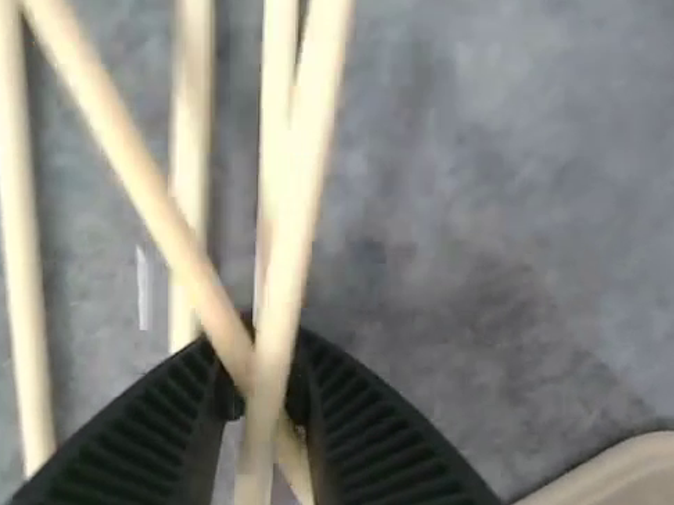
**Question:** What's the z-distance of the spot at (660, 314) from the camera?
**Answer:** about 13 cm

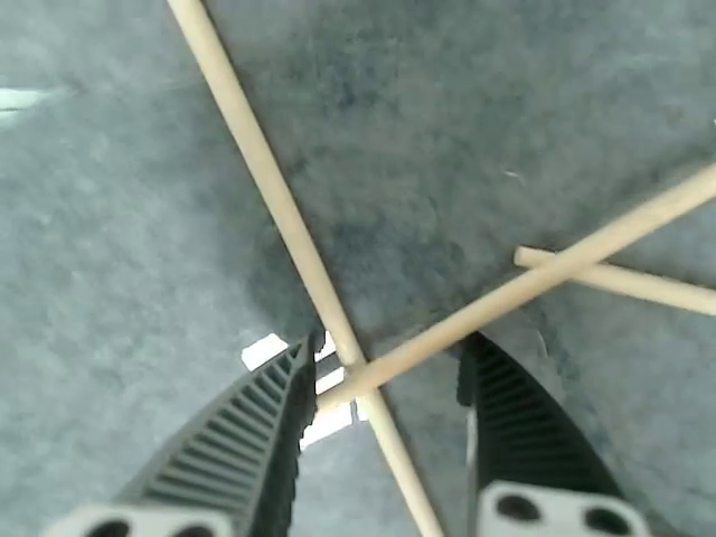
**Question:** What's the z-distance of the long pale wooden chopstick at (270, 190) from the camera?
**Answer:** about 11 cm

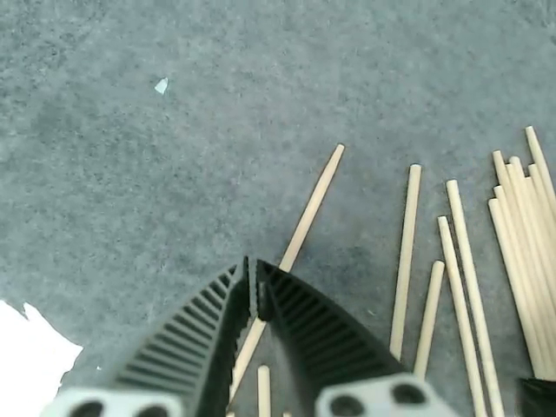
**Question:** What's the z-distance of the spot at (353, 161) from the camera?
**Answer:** about 22 cm

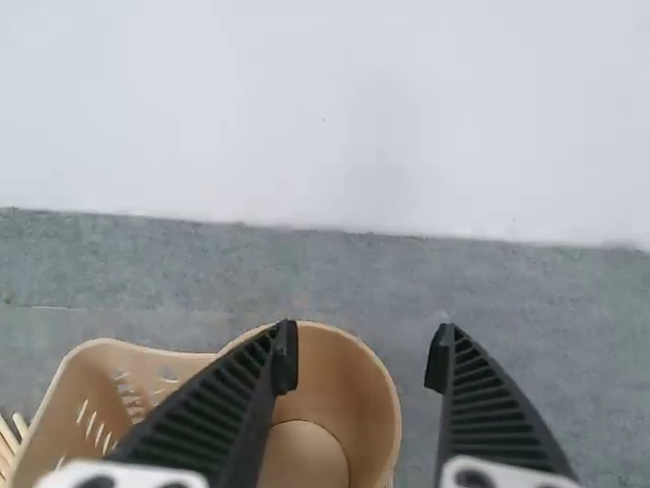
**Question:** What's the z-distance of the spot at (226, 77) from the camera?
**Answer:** about 38 cm

